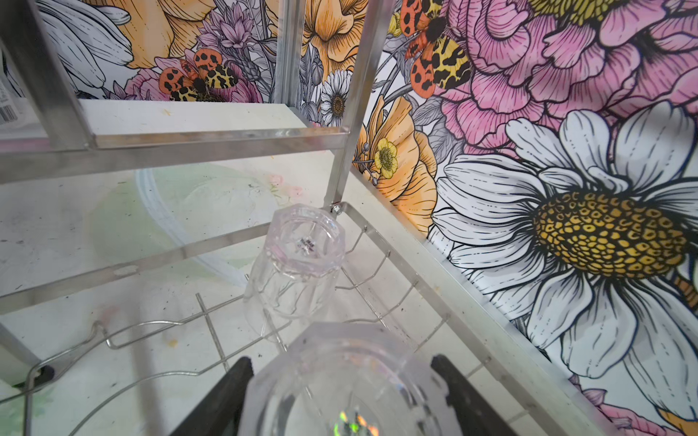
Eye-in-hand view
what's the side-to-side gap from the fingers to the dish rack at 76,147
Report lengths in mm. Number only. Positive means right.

-108

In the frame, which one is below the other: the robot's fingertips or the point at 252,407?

the point at 252,407

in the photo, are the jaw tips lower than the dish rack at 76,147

yes

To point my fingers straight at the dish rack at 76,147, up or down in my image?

up

